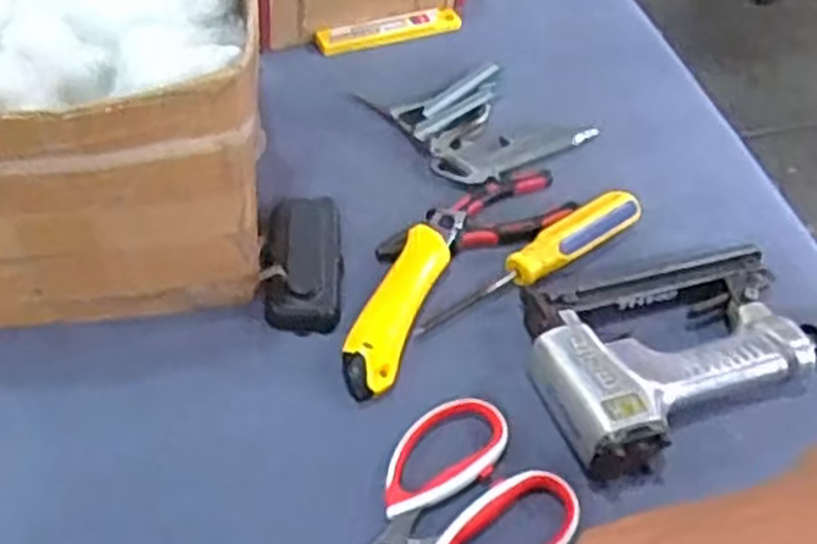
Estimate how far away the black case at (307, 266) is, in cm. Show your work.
Opposite edges: (301, 197), (301, 335)
Real span across the view ≈ 9.6 cm
Span in pixels = 335 − 197 = 138 px
Focal length ≈ 870 px
Depth = focal length × real span ÷ span in pixels = 870 × 9.6 ÷ 138 = 60.5 cm
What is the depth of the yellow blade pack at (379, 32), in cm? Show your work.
Opposite edges: (315, 45), (460, 17)
Real span across the view ≈ 13.3 cm
Span in pixels = √((460 − 315)² + (45 − 17)²) = 148 px
Depth = focal length × real span ÷ span in pixels = 870 × 13.3 ÷ 148 = 78.2 cm
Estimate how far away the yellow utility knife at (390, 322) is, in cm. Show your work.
Opposite edges: (432, 226), (353, 397)
Real span across the view ≈ 12.6 cm
Span in pixels = √((432 − 353)² + (397 − 226)²) = 188 px
Depth = focal length × real span ÷ span in pixels = 870 × 12.6 ÷ 188 = 58.3 cm
